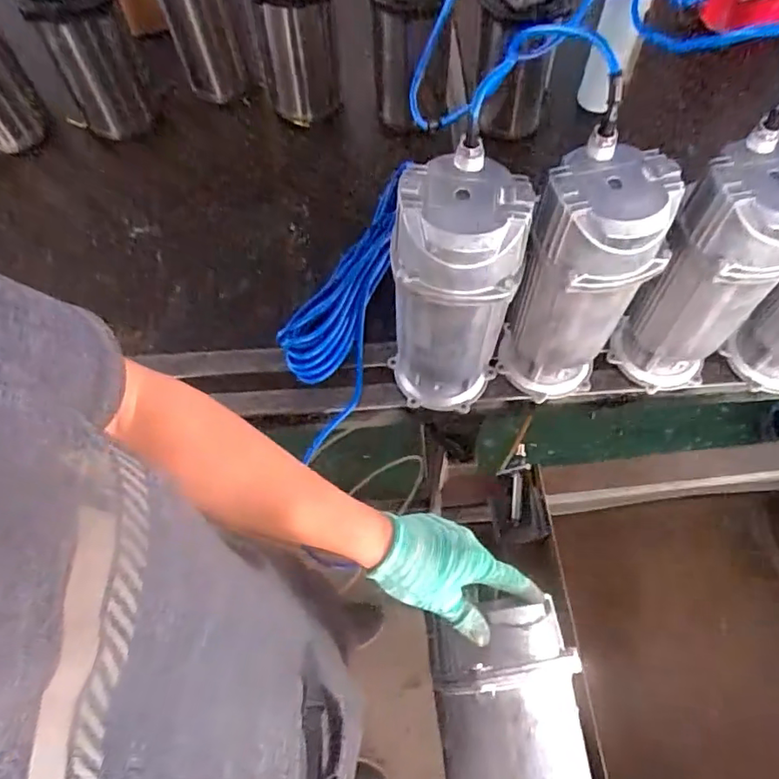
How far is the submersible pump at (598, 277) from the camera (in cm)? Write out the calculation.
Opposite edges: (615, 136), (540, 401)
True span ≈ 31.2 cm
Span in pixels = sqrt((615 - 540)^2 + (401 - 136)^2) = 275 px
Focal length ≈ 570 px
Depth = focal length * true span / span in pixels = 570 * 31.2 / 275 = 64.7 cm
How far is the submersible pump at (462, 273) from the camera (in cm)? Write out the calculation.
Opposite edges: (479, 136), (431, 410)
True span ≈ 31.0 cm
Span in pixels = sqrt((479 - 431)^2 + (410 - 136)^2) = 278 px
Depth = focal length * true span / span in pixels = 570 * 31.0 / 278 = 63.6 cm
